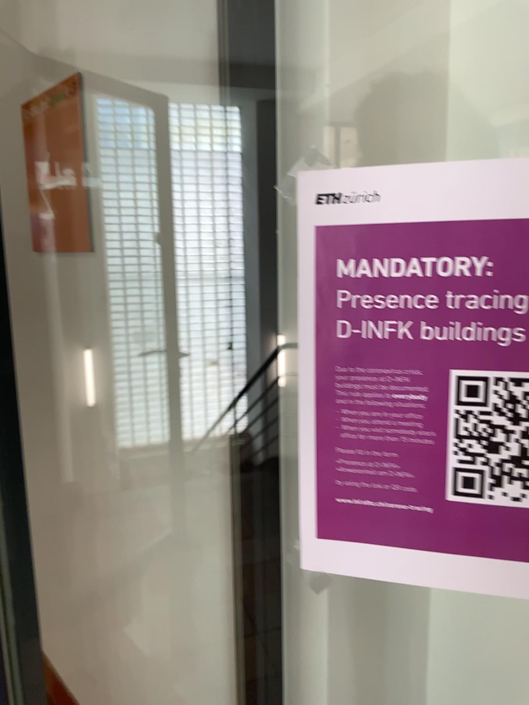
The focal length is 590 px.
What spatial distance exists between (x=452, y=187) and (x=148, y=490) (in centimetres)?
118

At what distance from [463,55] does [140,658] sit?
1.56 m

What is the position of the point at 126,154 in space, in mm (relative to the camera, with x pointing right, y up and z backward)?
(-299, 417, -1292)

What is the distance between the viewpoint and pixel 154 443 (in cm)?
135

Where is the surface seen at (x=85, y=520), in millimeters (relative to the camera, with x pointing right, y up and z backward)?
(-534, -528, -1775)

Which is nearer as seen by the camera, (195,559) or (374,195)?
(374,195)

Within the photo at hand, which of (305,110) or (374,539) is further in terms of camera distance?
(305,110)

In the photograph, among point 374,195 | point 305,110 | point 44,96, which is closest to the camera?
point 374,195

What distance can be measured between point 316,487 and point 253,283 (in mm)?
480

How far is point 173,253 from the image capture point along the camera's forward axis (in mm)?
1158

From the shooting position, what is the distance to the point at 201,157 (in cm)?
106

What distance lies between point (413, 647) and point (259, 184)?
0.86 metres

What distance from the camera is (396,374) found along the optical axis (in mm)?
409

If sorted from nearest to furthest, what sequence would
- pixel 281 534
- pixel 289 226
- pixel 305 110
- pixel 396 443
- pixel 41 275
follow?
pixel 396 443 < pixel 305 110 < pixel 289 226 < pixel 281 534 < pixel 41 275

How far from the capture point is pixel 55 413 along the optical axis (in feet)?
5.97

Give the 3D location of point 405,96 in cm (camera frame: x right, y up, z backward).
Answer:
(21, 37, -89)

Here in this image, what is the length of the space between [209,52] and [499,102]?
47cm

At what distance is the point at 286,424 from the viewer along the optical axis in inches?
36.0

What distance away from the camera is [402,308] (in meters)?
0.40

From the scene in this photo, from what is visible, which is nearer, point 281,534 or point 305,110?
point 305,110

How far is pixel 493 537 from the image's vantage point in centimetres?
41

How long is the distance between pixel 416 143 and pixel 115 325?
2.71 feet

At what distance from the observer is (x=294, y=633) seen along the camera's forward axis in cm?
98
